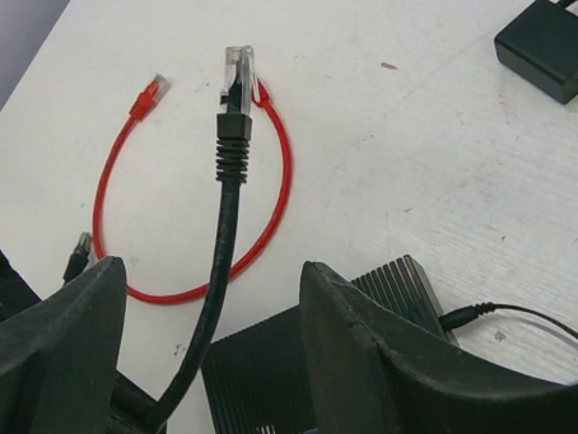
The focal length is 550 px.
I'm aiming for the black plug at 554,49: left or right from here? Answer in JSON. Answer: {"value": "right"}
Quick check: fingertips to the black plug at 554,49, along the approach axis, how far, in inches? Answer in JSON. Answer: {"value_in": 6.6}
